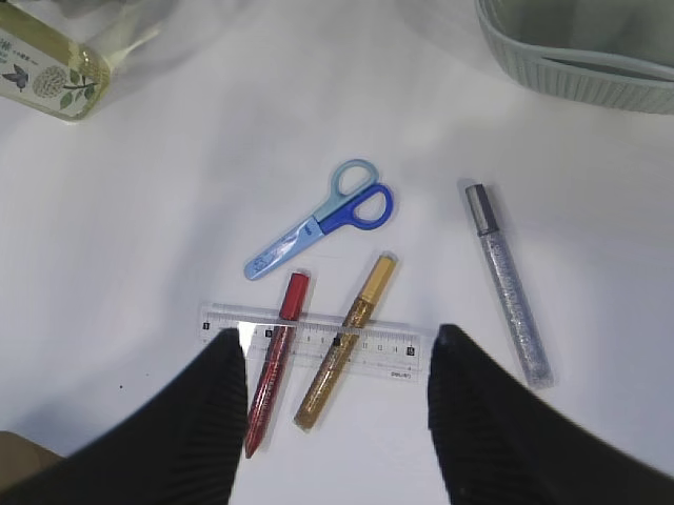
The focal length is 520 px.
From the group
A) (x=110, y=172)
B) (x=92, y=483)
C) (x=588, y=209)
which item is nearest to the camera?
(x=92, y=483)

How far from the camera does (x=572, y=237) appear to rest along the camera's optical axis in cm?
31.8

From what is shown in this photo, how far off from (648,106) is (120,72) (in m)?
0.399

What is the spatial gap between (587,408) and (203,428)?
28.4 cm

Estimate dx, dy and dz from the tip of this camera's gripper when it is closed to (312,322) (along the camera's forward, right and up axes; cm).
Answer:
(24.5, -1.8, -3.8)

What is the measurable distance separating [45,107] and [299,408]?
1.023ft

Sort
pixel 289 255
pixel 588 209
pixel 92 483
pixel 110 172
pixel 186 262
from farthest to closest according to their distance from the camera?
pixel 110 172, pixel 186 262, pixel 289 255, pixel 588 209, pixel 92 483

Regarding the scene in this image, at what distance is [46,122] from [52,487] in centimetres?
48.4

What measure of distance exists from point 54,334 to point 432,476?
1.066 ft

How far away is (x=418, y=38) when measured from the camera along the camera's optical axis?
1.201 feet

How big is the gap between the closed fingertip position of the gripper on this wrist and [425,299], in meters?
0.230

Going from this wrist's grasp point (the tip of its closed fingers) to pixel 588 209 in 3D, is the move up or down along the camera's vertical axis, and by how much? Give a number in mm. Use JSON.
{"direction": "up", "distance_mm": 39}

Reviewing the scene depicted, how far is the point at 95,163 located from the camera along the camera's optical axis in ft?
1.462

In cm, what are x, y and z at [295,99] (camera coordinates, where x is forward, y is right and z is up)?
(39.1, -3.3, 10.1)

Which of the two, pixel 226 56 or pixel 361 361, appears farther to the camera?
pixel 226 56

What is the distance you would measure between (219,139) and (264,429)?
22.1 cm

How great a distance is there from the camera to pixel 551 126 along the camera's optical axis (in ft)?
1.083

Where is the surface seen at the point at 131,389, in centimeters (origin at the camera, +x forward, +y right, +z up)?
(40.7, -16.3, -12.3)

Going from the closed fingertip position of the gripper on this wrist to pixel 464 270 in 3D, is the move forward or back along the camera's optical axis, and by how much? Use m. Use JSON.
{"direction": "forward", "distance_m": 0.215}

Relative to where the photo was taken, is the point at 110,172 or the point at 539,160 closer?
the point at 539,160

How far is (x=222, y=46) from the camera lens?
0.418 metres

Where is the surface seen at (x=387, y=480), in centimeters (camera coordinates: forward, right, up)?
(33.6, 3.1, -16.0)

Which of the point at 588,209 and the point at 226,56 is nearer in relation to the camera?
the point at 588,209

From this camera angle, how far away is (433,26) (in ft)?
1.193

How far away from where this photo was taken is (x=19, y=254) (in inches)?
18.15

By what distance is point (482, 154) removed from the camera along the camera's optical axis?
0.342 metres

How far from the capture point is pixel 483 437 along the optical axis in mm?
84
